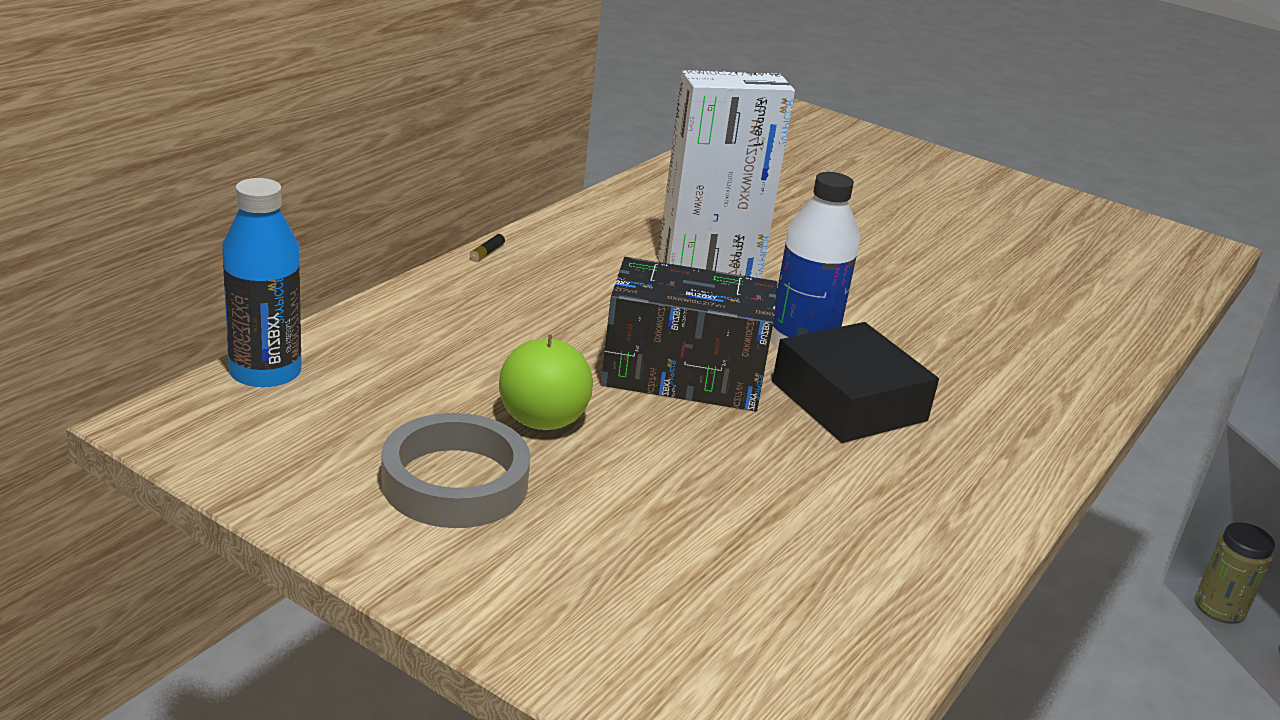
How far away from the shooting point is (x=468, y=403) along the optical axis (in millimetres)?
994

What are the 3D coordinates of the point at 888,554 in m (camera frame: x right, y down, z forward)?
(0.165, 0.129, 0.894)

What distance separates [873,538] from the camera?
0.907m

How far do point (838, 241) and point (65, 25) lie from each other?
675mm

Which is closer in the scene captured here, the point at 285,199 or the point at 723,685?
the point at 723,685

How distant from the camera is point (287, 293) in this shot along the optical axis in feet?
3.132

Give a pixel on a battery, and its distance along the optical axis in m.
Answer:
[487,247], 1.197 m

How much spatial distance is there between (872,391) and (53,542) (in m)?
0.848

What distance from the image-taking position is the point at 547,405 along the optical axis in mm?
940

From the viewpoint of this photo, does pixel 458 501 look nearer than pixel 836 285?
Yes

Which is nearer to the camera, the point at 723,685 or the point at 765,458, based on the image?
the point at 723,685

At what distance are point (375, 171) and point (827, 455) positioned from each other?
2.491 ft

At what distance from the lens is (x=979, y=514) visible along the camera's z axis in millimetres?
944

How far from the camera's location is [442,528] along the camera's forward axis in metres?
0.865

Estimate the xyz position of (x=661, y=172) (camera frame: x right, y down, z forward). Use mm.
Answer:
(23, -197, 1412)

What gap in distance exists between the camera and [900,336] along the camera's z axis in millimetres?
1158

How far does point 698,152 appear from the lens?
3.744ft

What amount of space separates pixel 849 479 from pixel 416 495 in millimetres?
312
